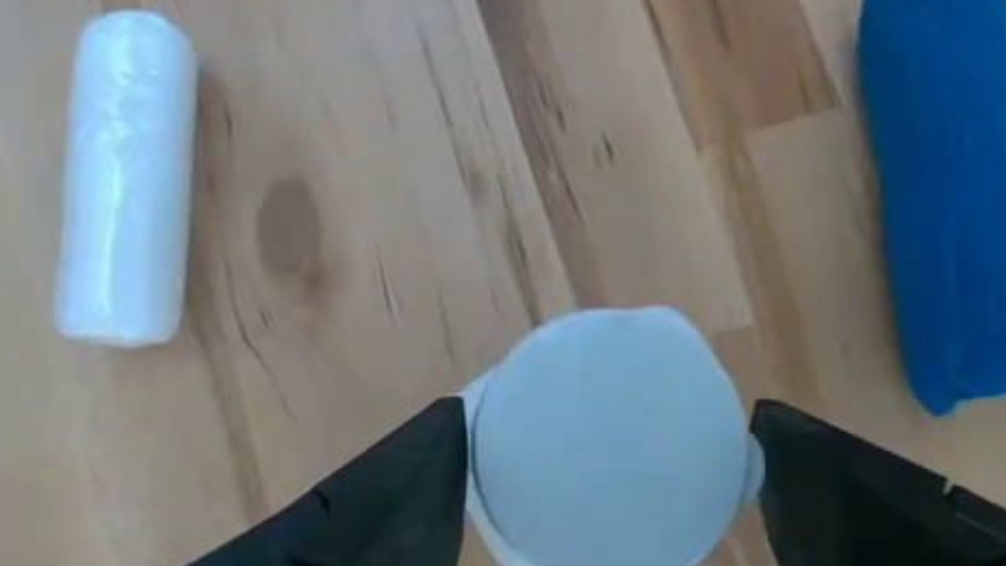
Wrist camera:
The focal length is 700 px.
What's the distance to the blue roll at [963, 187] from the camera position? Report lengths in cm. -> 16.5 cm or so.
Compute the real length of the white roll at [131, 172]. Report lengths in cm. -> It's about 8.1 cm long.
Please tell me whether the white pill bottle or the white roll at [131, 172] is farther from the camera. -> The white roll, by depth.
